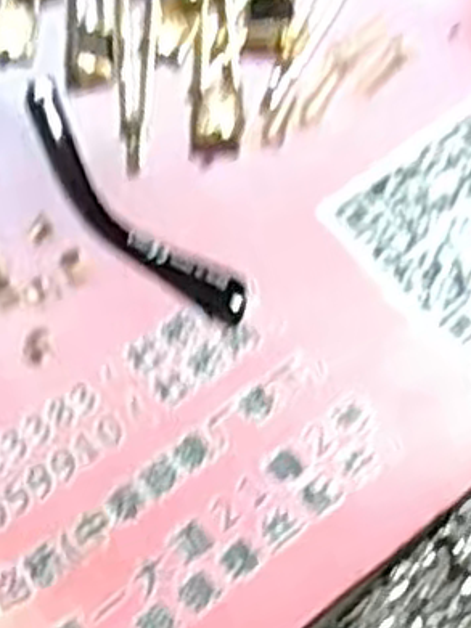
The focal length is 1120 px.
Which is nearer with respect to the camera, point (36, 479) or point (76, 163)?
point (36, 479)

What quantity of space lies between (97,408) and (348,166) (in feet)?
0.267

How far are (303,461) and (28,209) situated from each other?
0.087 m

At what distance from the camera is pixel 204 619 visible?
217mm

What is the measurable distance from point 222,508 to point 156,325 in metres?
0.045

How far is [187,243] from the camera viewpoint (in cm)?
25.5

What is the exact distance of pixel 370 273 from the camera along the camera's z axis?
25.2 cm

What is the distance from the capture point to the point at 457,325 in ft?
0.804

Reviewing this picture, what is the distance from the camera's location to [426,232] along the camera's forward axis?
10.08 inches

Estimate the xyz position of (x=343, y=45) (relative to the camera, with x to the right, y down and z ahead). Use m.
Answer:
(0.026, -0.064, 0.277)

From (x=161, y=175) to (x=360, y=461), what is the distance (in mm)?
84

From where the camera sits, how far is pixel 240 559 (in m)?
0.223

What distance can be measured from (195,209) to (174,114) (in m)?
0.026

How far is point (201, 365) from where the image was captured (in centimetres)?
24.5

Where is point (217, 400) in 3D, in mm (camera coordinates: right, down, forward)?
(-4, 19, 241)

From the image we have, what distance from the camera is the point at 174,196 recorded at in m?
0.262

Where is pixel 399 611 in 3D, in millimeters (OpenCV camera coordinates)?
(33, 60, 222)

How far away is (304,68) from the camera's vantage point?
0.896 ft

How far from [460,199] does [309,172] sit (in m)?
0.036
